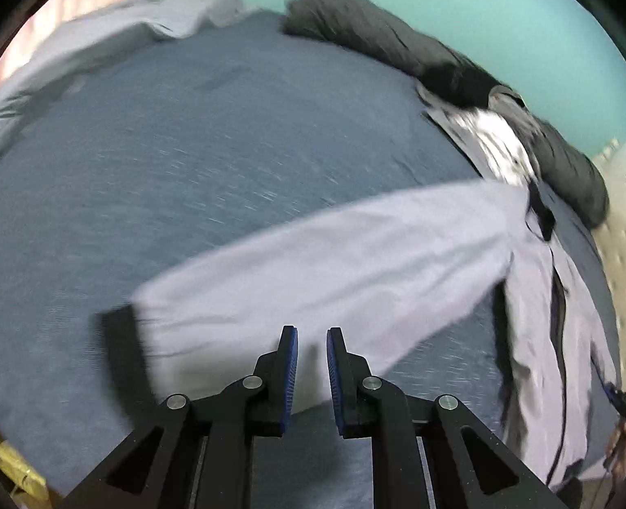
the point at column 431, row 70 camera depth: 20 in
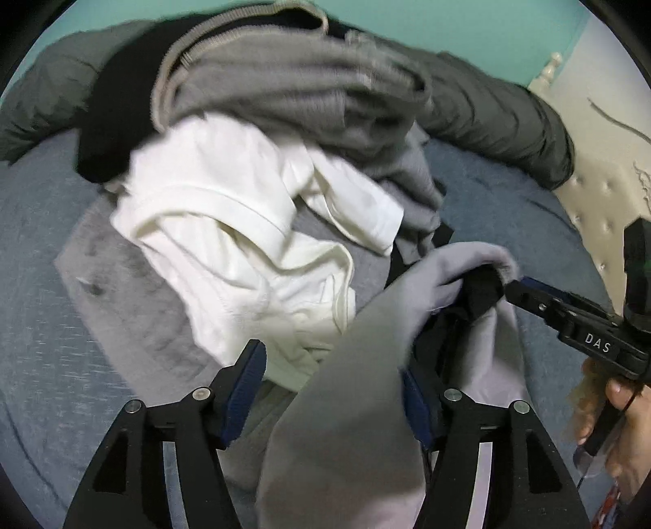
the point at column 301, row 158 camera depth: 6 in
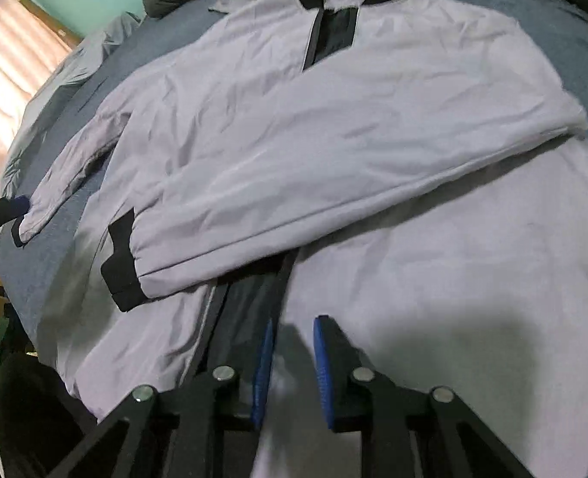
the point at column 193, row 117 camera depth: 10 in
